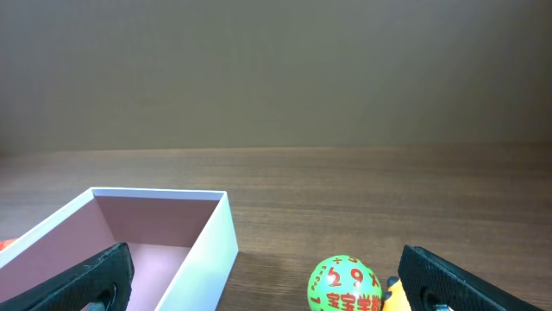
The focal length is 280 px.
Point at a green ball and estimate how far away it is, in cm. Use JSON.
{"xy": [343, 283], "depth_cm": 22.8}
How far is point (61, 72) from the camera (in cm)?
66.2
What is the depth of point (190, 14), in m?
0.553
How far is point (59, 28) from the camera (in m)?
0.613
